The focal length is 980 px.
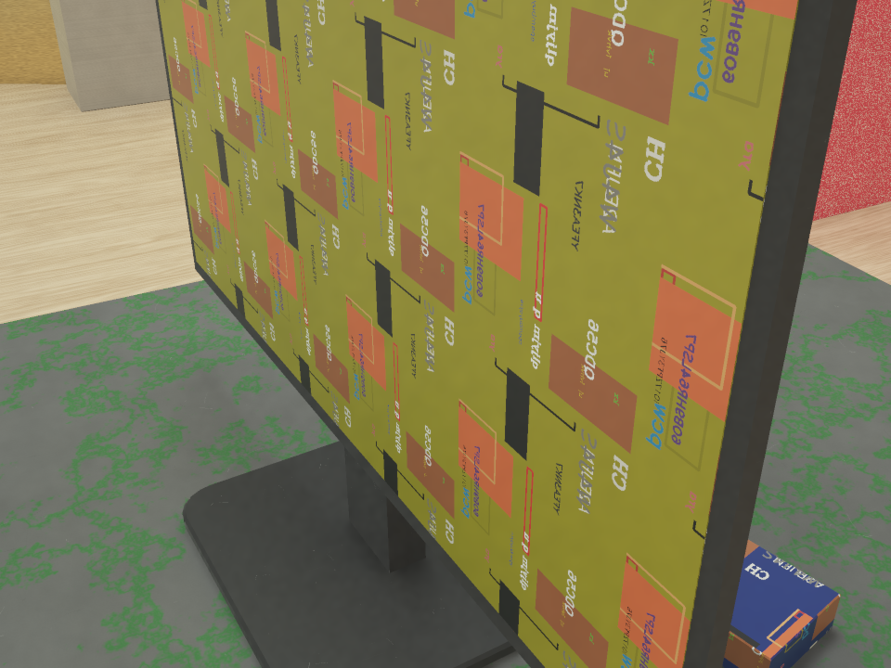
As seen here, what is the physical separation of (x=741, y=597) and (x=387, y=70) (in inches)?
13.75

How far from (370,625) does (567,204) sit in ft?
1.066

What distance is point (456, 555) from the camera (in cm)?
46.7

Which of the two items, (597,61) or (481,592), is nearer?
(597,61)

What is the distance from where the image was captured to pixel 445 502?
1.514 feet

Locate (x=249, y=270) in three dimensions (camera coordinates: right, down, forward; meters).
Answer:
(-0.128, -0.042, 0.638)

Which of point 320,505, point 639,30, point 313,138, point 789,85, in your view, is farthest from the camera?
point 320,505

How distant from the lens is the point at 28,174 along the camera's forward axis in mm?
2938

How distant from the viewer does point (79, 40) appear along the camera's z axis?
334.8cm

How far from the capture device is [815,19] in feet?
0.706

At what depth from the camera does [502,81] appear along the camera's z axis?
326mm

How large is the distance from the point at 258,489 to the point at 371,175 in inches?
11.61

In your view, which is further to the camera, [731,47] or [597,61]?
[597,61]

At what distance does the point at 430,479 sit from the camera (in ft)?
1.540

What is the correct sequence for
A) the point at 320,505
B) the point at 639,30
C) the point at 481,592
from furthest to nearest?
the point at 320,505 > the point at 481,592 > the point at 639,30

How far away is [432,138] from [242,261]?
298mm

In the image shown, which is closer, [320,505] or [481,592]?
[481,592]

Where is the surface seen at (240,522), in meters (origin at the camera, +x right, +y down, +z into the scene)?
(-0.131, 0.121, 0.626)

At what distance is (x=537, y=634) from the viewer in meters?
0.413

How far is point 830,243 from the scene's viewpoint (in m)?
2.503

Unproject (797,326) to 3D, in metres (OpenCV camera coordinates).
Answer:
(0.310, -0.007, 0.861)

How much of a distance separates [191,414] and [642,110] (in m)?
0.552
